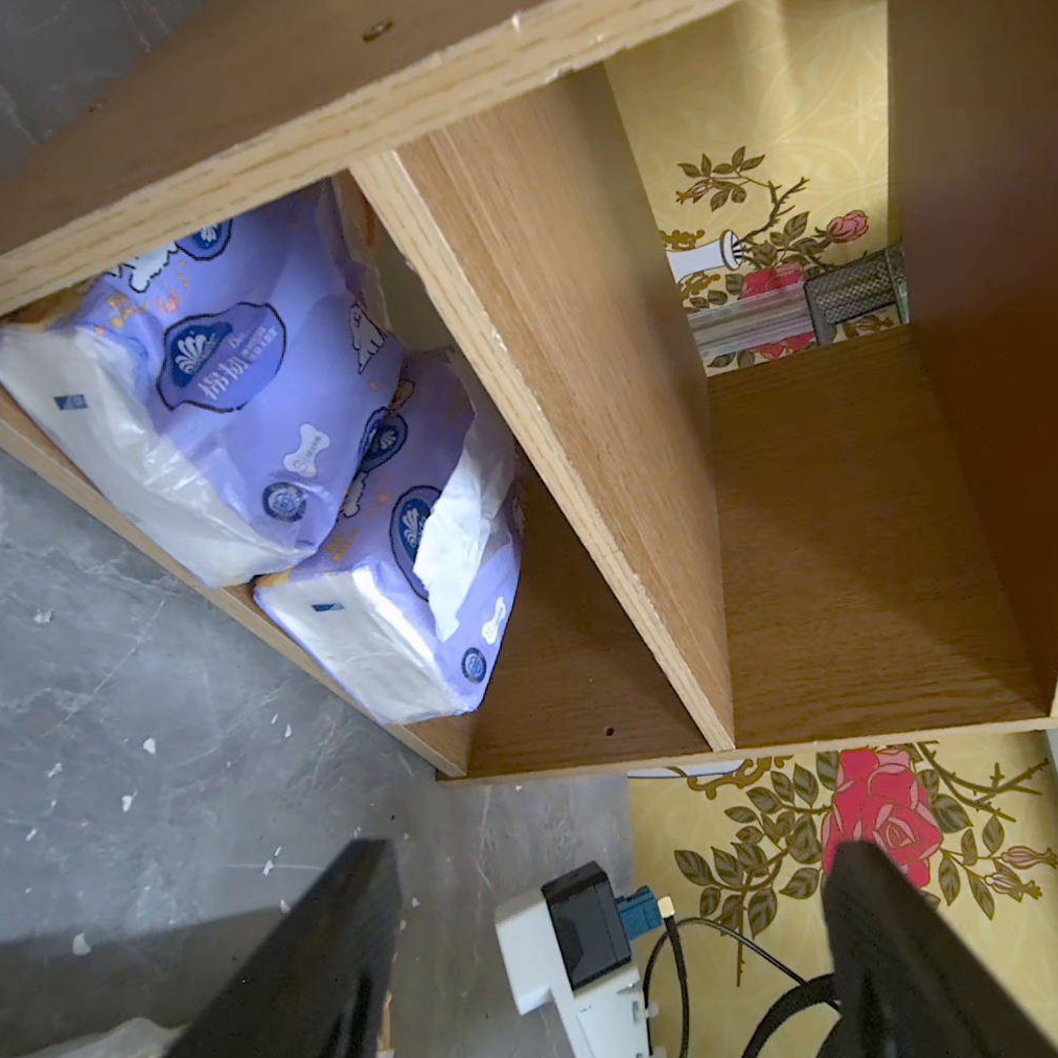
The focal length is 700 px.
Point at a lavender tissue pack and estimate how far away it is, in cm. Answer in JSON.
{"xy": [209, 377], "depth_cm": 21.8}
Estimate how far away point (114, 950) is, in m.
0.22
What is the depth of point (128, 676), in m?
0.24
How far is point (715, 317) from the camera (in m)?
0.89
